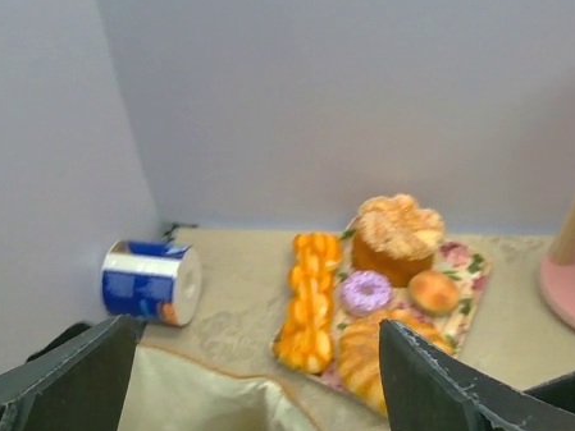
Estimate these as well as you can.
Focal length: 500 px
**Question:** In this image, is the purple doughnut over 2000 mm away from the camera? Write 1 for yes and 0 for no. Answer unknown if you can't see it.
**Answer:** 0

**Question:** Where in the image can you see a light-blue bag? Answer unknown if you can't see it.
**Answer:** unknown

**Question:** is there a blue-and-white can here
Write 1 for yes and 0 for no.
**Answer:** 1

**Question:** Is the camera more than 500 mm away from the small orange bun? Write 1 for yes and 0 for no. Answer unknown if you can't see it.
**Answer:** 1

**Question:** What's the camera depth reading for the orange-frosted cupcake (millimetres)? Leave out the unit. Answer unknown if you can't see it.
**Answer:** 657

